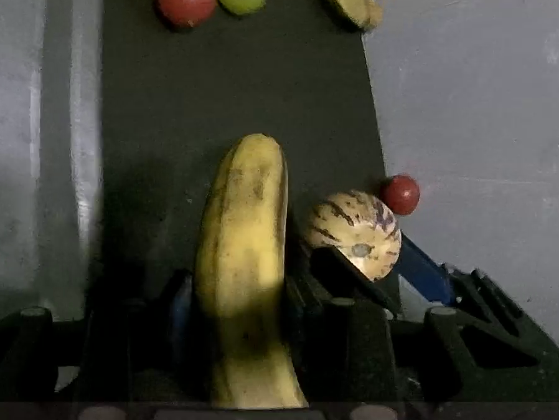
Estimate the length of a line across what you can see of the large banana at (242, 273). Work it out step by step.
Physical span ≈ 2.9 cm
Opposite edges: (195, 277), (283, 270)
Apparent span = √((283 - 195)² + (277 - 270)²) = 88 px
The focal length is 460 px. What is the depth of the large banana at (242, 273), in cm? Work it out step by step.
Distance = focal length × physical span / apparent span = 460 × 2.9 / 88 = 15.2 cm
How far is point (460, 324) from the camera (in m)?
0.09
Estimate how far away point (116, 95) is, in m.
0.19
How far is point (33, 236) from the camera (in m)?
0.15
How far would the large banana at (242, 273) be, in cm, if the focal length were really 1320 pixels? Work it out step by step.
Distance = focal length × physical span / apparent span = 1320 × 2.9 / 88 = 43.5 cm
